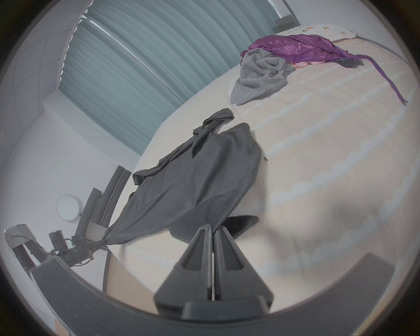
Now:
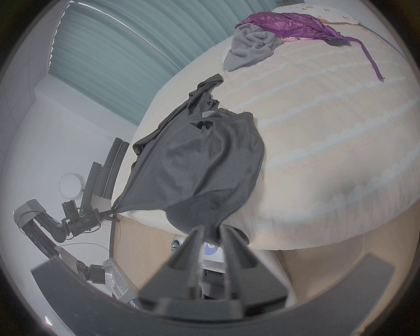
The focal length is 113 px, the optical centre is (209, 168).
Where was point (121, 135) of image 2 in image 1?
[124, 164]
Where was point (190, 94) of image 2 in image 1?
[195, 131]
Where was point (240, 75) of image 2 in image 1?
[254, 110]
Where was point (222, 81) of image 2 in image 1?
[232, 117]
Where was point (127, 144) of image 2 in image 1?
[129, 172]
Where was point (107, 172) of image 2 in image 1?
[107, 199]
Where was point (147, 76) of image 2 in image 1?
[152, 107]
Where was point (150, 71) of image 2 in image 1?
[155, 102]
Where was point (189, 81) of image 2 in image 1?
[193, 116]
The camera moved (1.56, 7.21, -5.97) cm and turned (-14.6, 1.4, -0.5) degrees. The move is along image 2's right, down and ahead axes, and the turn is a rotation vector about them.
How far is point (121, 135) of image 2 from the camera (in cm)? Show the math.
In image 1: (124, 164)
Lens distortion: too large to triangulate
Depth by eye ≈ 195.3 cm
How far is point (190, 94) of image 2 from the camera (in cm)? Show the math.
In image 1: (195, 131)
Lens distortion: too large to triangulate
Depth by eye ≈ 36.3 cm
